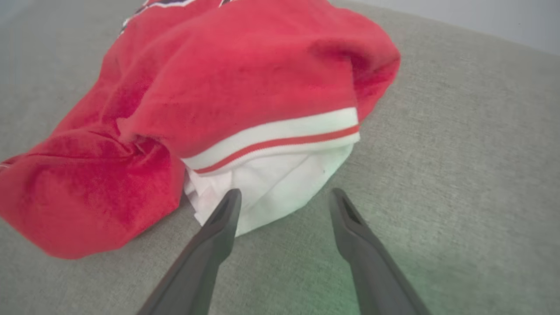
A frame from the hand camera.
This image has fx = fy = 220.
farther from viewpoint the point at x=58, y=279 vs the point at x=70, y=256:
The point at x=58, y=279
the point at x=84, y=40–the point at x=478, y=234 distance:
0.42 m
distance from camera to the point at x=478, y=234:
0.12 m
the point at x=85, y=302 depth:
0.14 m
